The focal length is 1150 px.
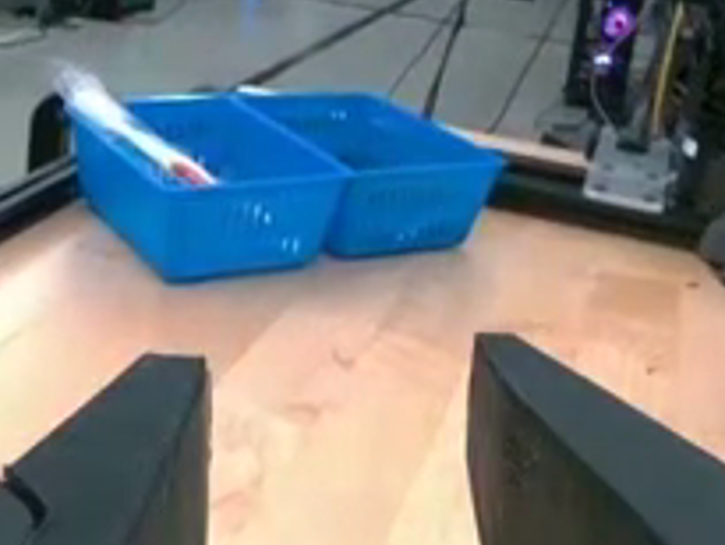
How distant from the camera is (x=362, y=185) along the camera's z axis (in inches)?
25.04

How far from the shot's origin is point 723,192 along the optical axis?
0.758 m

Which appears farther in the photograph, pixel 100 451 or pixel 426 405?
pixel 426 405

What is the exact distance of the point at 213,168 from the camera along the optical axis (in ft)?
2.234

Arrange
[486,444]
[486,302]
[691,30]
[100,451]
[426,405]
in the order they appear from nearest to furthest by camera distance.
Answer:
[100,451]
[486,444]
[426,405]
[486,302]
[691,30]

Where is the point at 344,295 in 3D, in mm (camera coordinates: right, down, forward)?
(-11, 11, 606)

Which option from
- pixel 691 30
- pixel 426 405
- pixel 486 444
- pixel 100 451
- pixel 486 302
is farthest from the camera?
pixel 691 30

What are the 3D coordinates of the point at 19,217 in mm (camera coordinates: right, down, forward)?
(-192, -30, 621)

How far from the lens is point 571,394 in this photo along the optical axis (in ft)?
0.308

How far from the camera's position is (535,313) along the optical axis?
2.053ft

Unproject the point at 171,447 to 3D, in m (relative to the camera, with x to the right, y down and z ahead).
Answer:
(-0.014, 0.012, 0.080)

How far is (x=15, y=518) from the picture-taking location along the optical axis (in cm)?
6.9

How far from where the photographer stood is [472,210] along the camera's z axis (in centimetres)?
68.9

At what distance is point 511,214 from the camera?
766 mm

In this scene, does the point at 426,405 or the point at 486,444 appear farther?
the point at 426,405

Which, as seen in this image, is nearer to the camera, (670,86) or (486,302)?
(486,302)

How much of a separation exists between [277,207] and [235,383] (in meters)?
0.129

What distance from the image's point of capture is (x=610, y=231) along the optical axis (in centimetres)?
76.7

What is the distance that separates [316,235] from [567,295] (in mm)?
143

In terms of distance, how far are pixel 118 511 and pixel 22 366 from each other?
436 mm

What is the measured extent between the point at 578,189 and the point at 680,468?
72.2cm

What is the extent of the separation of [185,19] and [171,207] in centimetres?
420.2

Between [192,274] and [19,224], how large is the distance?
0.360ft
